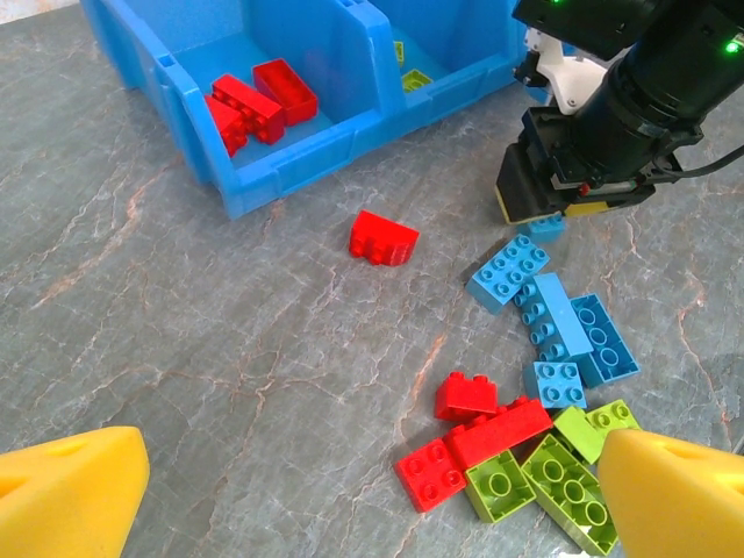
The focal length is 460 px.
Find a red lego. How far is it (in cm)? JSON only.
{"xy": [430, 476], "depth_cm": 27.0}
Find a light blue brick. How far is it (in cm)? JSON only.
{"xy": [500, 279], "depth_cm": 34.4}
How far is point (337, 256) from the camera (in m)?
0.36
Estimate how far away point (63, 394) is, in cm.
28.5
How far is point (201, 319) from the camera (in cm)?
32.1
